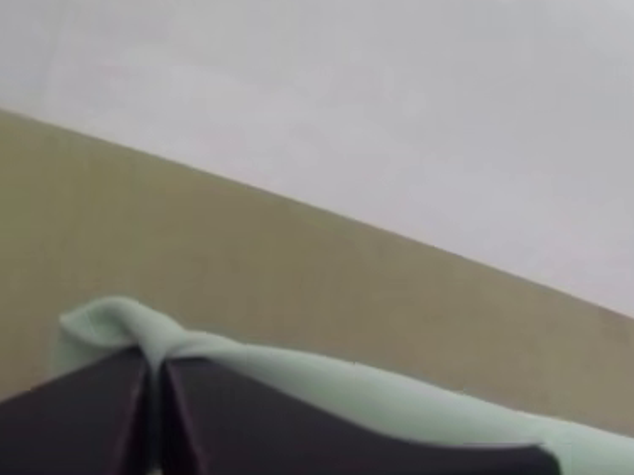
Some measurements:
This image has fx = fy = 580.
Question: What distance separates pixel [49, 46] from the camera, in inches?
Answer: 11.7 in

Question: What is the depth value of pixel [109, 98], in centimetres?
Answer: 32.5 cm

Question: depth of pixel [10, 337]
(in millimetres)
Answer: 149 mm

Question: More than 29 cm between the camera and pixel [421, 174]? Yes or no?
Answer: yes

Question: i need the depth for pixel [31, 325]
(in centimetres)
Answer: 15.4 cm

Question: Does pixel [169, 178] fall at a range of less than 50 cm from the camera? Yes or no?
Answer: yes

